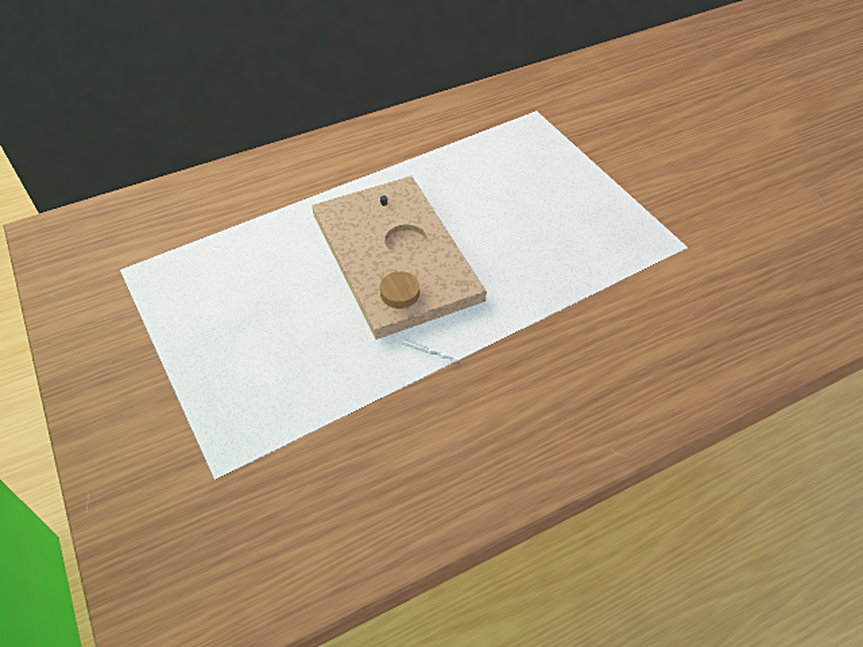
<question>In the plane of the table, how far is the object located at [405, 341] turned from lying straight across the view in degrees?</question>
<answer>Roughly 23 degrees.</answer>
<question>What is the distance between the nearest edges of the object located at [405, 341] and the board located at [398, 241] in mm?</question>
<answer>Roughly 11 mm.</answer>
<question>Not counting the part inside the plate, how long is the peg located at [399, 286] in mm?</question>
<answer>Roughly 10 mm.</answer>
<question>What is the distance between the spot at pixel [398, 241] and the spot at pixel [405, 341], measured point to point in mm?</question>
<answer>Roughly 118 mm.</answer>
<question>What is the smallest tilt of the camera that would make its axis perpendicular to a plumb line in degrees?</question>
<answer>Roughly 52 degrees.</answer>
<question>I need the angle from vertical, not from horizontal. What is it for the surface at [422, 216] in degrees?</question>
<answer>Roughly 90 degrees.</answer>
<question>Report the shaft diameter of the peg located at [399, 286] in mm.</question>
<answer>Roughly 35 mm.</answer>
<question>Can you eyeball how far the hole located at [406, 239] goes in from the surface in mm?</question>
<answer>Roughly 8 mm.</answer>
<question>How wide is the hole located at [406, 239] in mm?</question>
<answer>Roughly 41 mm.</answer>
